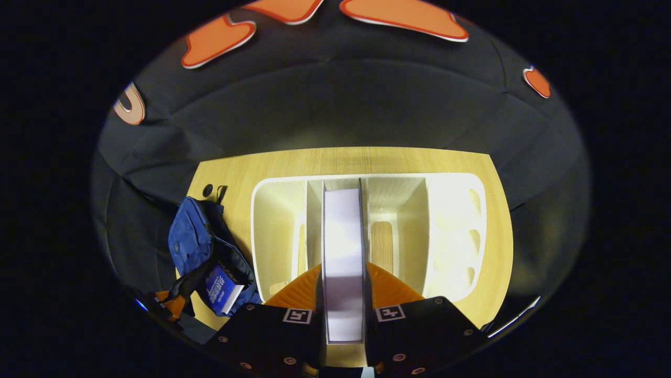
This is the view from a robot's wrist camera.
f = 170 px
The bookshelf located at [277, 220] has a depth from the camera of 28.8 cm.
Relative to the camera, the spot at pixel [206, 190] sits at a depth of 45.1 cm.
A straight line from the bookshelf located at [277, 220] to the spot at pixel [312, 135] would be 22.7 cm long.
